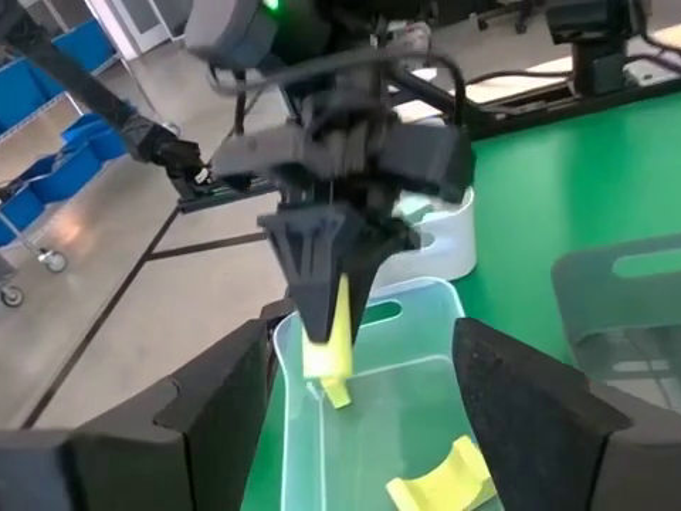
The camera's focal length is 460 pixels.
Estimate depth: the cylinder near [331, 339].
That's 260 millimetres.

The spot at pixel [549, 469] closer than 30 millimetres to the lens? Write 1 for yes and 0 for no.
0

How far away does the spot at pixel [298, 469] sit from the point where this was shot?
334 millimetres.

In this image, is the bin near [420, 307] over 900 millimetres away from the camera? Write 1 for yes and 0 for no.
0

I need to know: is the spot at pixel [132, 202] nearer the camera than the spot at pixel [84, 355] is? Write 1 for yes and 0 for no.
0

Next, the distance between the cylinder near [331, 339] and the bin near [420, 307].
Estimated: 113 millimetres.

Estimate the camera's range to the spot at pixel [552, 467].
About 70 millimetres.

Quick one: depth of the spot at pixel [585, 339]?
Roughly 342 millimetres.

